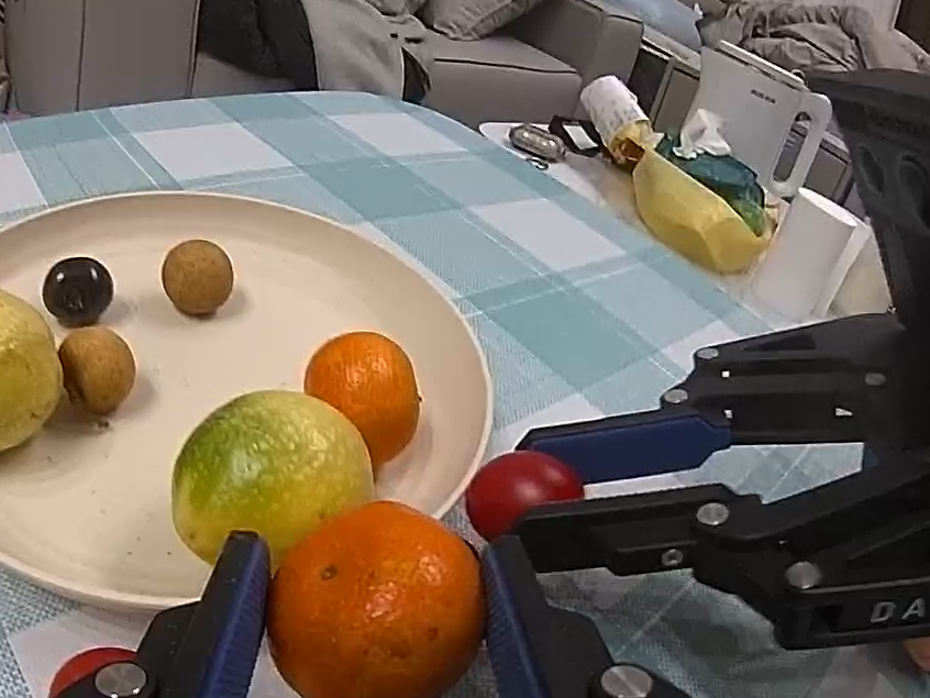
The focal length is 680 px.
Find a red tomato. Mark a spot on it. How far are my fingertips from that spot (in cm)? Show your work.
Where the fingertips would meet: pixel (370, 553), depth ≈ 13.1 cm
Red tomato: pixel (516, 484), depth ≈ 16.7 cm
Forward = object depth - fingertip depth = 16.7 - 13.1 = 3.6 cm
Right of the fingertips ≈ 3.7 cm
Down from the fingertips ≈ -0.8 cm
Straight-line distance = √(forward² + right² + down²) = √(3.6² + 3.7² + (-0.8)²) = 5.2 cm
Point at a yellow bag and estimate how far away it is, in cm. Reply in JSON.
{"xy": [687, 215], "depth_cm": 61.1}
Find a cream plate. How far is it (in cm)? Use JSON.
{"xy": [70, 509], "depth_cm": 17.4}
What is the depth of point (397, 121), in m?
0.497
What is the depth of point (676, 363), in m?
0.311
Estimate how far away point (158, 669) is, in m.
0.083
